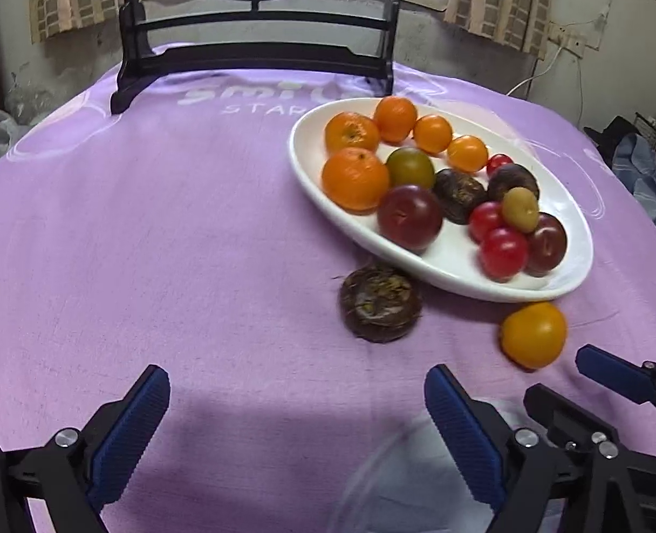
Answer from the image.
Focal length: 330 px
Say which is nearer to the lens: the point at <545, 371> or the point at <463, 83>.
point at <545, 371>
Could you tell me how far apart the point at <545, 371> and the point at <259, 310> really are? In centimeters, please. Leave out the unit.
17.3
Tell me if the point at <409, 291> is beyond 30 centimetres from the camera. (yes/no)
no
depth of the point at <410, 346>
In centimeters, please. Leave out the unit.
16.5
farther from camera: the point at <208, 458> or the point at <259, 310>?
point at <259, 310>
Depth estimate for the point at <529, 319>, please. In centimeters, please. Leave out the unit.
15.4
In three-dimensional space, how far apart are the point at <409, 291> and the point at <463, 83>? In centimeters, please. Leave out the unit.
48.8
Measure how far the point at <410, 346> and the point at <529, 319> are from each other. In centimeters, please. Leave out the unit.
6.9
